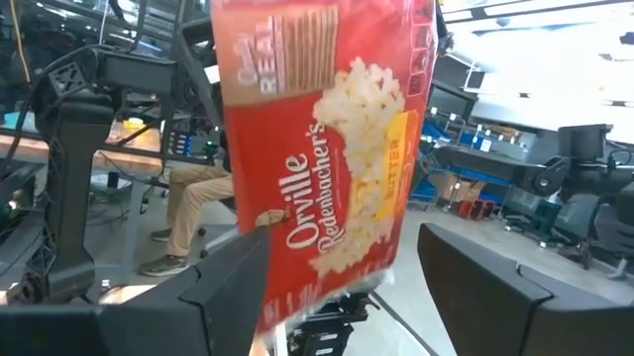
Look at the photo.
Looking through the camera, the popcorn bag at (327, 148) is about 0.119 metres away.
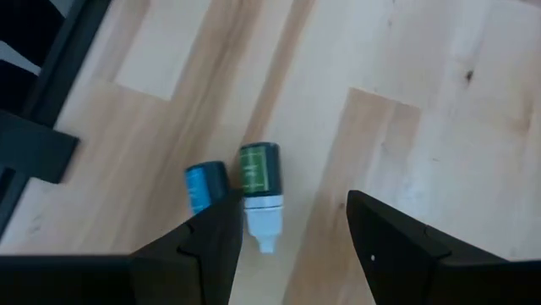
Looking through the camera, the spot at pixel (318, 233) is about 0.131 metres away.
